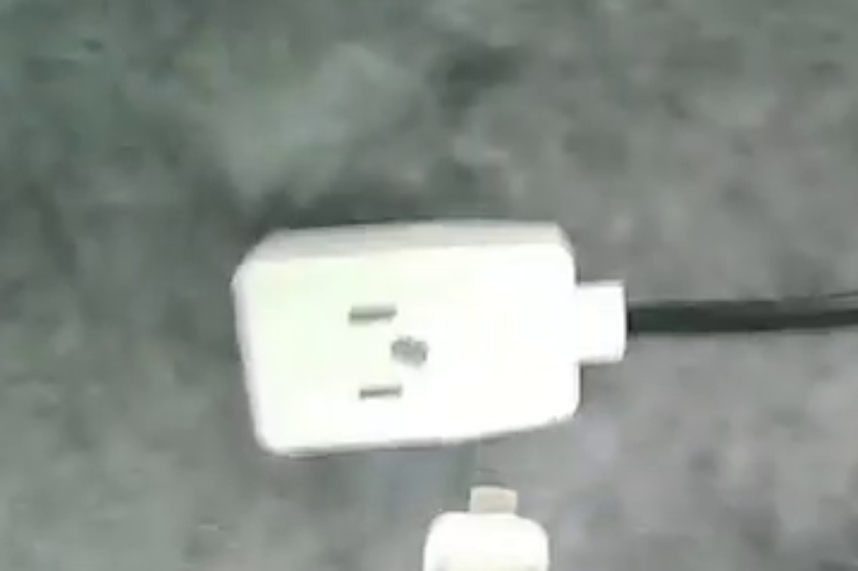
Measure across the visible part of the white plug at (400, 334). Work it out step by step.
Real size ≈ 5.5 cm
Endpoints: (241, 346), (625, 319)
Size in the image = √((625 − 241)² + (346 − 319)²) = 385 px
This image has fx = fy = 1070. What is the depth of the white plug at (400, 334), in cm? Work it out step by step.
Distance = focal length × real size / size in the image = 1070 × 5.5 / 385 = 15.3 cm
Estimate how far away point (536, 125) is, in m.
0.16
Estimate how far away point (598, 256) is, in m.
0.17
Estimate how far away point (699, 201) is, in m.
0.16
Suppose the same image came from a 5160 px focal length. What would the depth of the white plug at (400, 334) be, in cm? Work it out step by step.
Distance = focal length × real size / size in the image = 5160 × 5.5 / 385 = 73.7 cm
